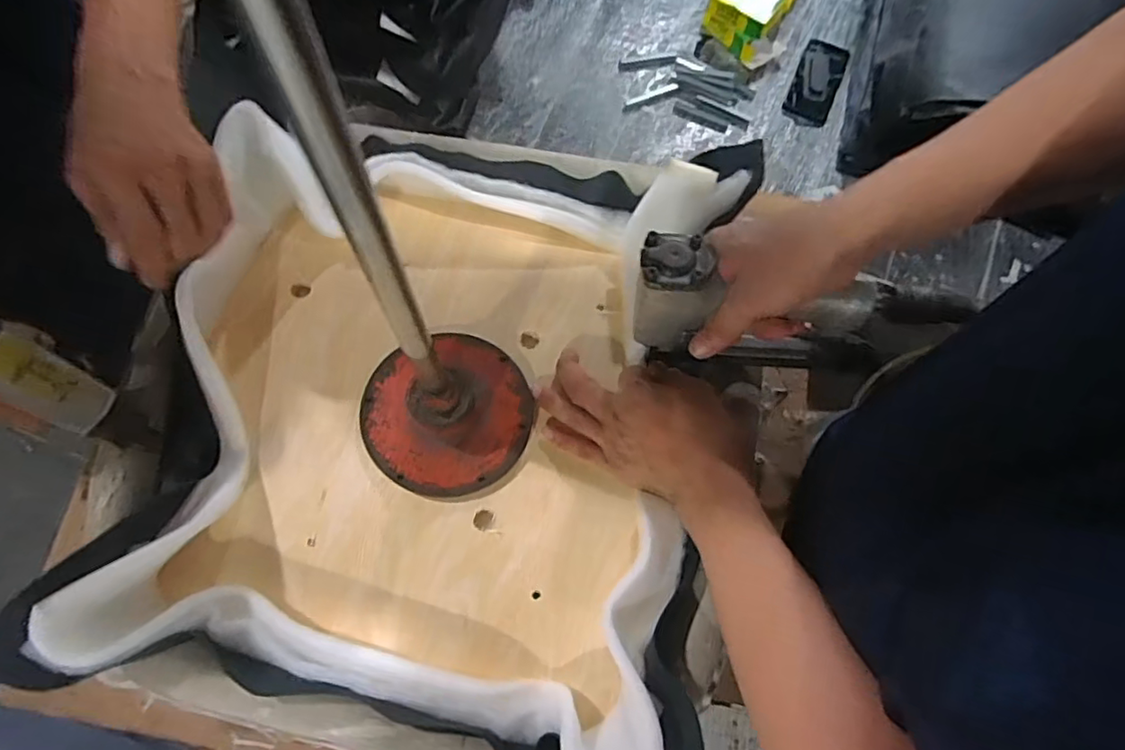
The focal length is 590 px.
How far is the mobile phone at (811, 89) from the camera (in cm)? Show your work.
Opposite edges: (831, 43), (800, 125)
Physical size across the line of sight ≈ 15.8 cm
Apparent size = sqrt((831 - 800)^2 + (125 - 43)^2) = 88 px
Distance = focal length * physical size / apparent size = 590 * 15.8 / 88 = 105.9 cm
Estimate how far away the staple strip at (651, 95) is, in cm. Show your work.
Opposite edges: (622, 109), (679, 86)
Physical size across the line of sight ≈ 11.1 cm
Apparent size = sqrt((679 - 622)^2 + (109 - 86)^2) = 61 px
Distance = focal length * physical size / apparent size = 590 * 11.1 / 61 = 107.4 cm
